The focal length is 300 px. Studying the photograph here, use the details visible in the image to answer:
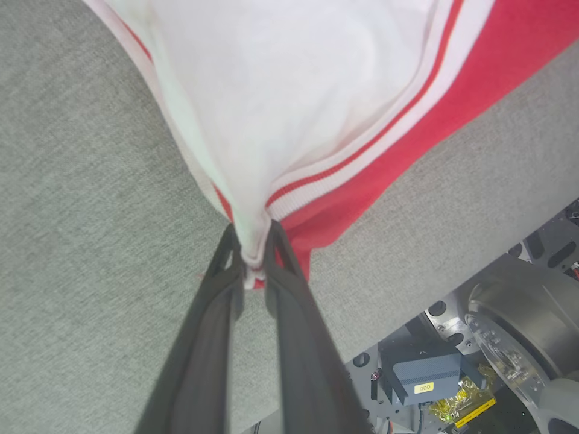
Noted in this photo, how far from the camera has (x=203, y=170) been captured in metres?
0.117

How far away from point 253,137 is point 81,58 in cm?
7.0

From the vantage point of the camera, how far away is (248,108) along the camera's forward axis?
112 millimetres

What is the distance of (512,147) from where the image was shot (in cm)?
15.7

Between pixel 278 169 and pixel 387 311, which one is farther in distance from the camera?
pixel 387 311

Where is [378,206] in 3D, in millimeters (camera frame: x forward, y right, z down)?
(148, 44, -5)

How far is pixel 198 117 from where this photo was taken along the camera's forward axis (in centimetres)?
11.0

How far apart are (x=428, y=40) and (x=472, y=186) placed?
80 mm

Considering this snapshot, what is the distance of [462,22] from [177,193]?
0.138 m

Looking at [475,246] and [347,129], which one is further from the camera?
[475,246]

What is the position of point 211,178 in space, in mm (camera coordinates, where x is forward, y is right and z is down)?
(117, -31, -16)

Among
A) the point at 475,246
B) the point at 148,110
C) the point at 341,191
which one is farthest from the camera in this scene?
the point at 475,246

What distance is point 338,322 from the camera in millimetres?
172

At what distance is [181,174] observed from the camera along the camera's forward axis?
0.120 meters

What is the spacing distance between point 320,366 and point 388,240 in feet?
0.363

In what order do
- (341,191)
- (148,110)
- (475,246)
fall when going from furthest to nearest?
(475,246), (341,191), (148,110)

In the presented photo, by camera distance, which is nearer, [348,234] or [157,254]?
[157,254]

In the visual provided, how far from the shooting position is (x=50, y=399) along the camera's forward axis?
0.460ft

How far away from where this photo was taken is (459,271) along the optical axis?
182mm

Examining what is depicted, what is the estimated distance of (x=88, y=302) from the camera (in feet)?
0.421

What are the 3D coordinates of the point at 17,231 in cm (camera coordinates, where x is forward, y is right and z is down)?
(11.2, -11.3, 0.6)

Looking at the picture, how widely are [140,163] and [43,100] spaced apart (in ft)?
0.136

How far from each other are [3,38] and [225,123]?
0.086 metres
